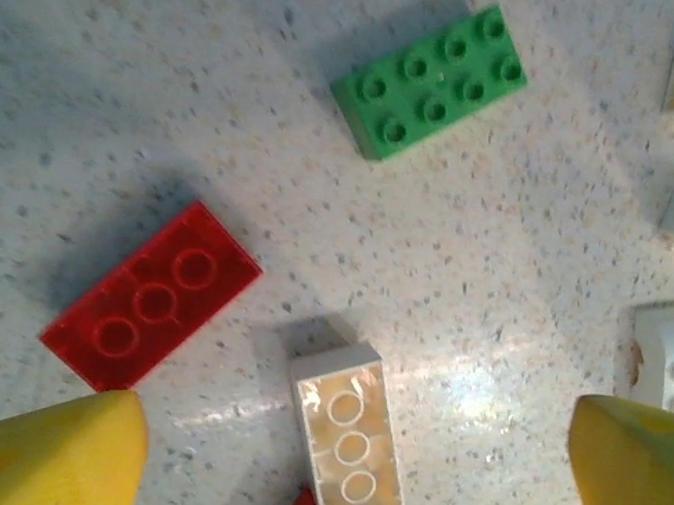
**Question:** Can you see if the green lego near 401,99 is left of the fingertips?
**Answer:** no

**Question:** Sideways move to line up with the red lego near 183,276, please. Tell me briefly.
**Answer:** From here, 0.055 m to the left.

**Question:** Moving forward 0.077 m along where it's aimed, does the hand stay short of the green lego near 401,99?
**Answer:** yes

**Question:** Tell me how much farther the gripper must advance to line up with the red lego near 183,276. Tell me briefly.
**Answer:** 0.077 m from the fingertips.

